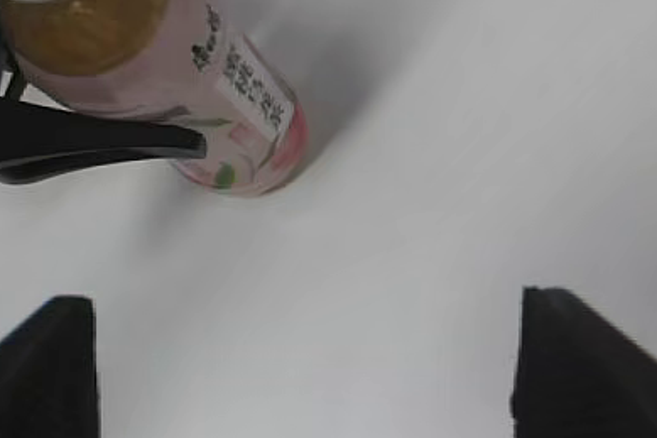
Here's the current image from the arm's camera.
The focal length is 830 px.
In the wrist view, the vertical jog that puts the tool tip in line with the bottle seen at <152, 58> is 11 millimeters up.
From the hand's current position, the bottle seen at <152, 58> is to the left.
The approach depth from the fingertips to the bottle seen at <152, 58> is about 117 millimeters.
